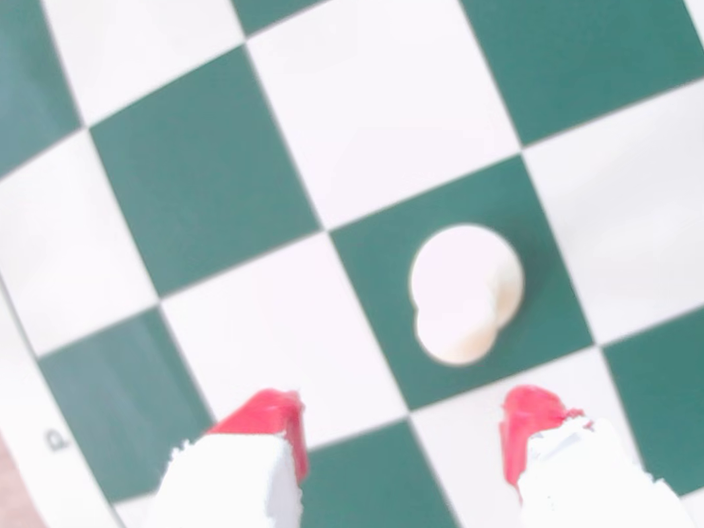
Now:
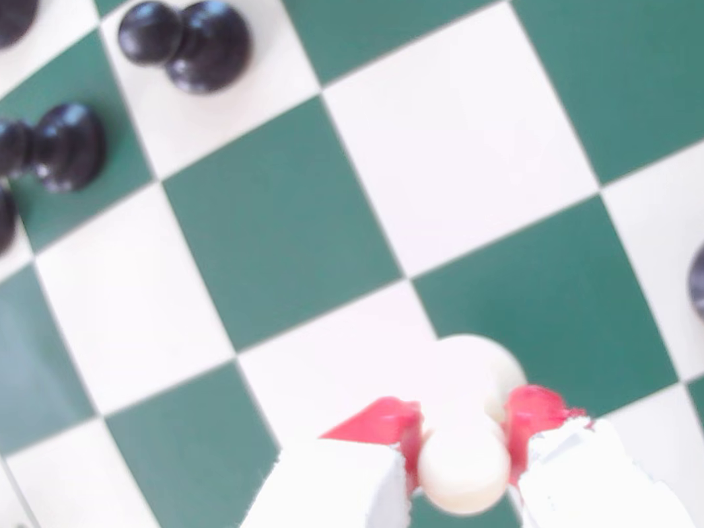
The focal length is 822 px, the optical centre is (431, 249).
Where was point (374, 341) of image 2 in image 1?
[399, 22]
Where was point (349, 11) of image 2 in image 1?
out of view
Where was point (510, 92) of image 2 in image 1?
out of view
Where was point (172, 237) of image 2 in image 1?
out of view
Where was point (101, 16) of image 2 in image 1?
out of view
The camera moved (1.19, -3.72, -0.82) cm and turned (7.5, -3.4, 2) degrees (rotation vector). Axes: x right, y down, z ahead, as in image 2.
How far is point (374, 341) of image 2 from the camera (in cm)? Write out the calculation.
In image 1: (399, 22)
Lens distortion: too large to triangulate
Estimated depth ≈ 14.7 cm
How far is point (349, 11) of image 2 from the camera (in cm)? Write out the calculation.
In image 1: out of view, so can't triangulate
Estimated depth ≈ 14.2 cm
